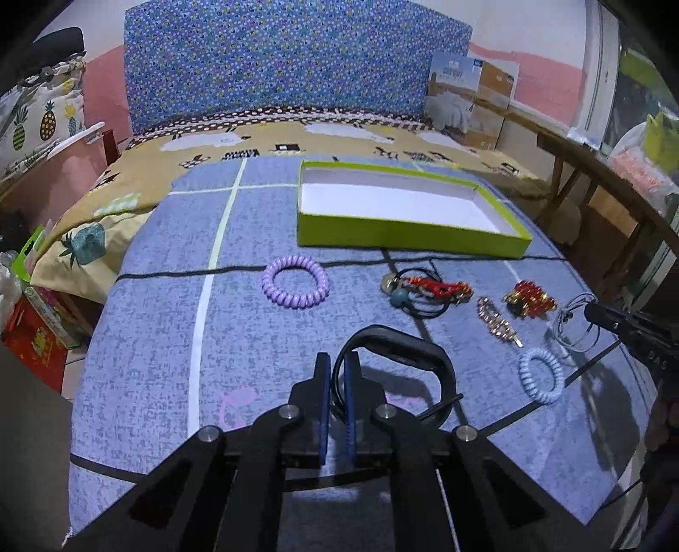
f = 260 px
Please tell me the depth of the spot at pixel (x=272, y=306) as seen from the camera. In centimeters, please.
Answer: Somewhere near 18.5 cm.
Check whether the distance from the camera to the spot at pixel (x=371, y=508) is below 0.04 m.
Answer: No
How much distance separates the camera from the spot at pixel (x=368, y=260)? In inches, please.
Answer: It's roughly 9.1 in from the lens.
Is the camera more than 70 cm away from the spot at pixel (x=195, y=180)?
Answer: No
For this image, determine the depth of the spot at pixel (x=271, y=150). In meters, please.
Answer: Around 0.632 m.
